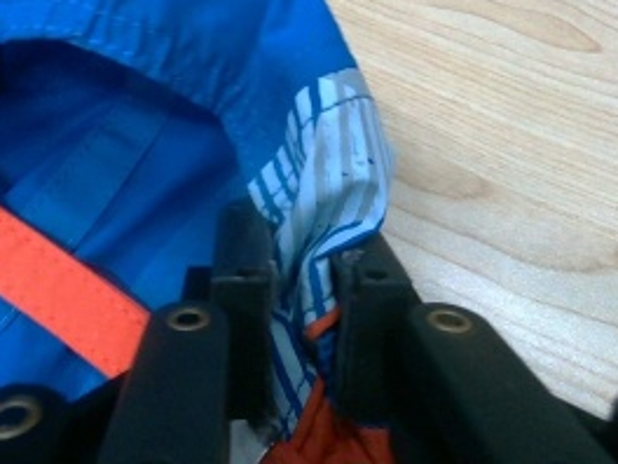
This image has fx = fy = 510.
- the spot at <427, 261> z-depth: 4.8 inches
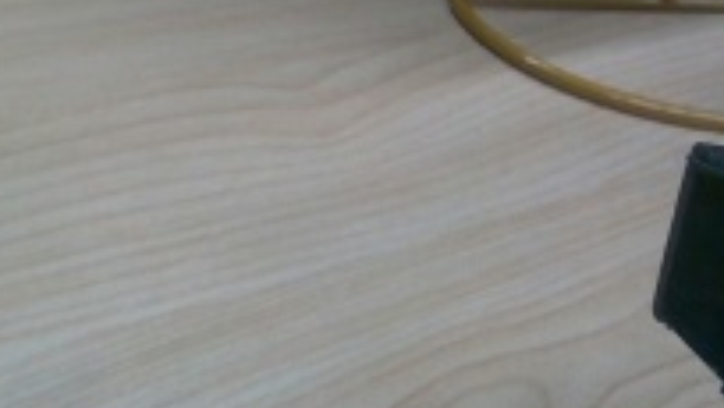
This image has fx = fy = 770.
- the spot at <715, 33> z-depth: 11.7 inches
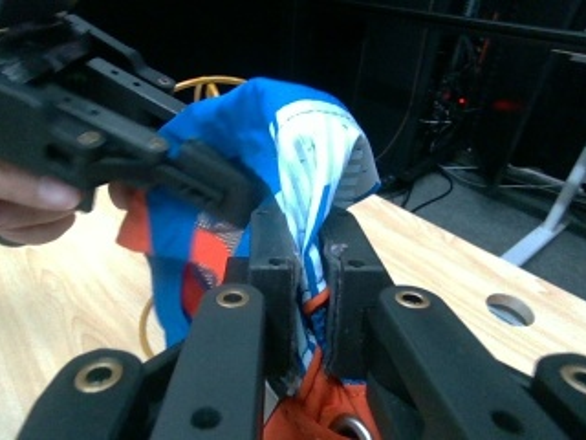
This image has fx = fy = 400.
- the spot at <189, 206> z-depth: 6.1 inches
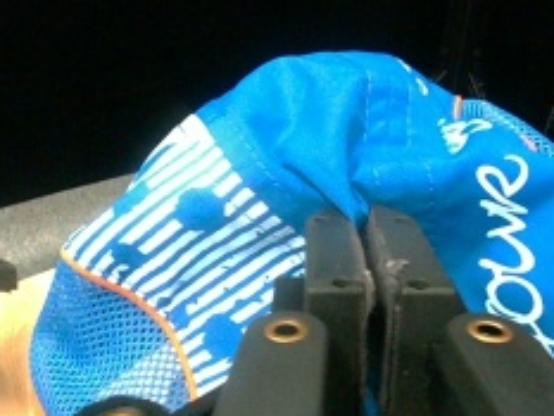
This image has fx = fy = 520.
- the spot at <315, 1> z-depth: 49.6 inches
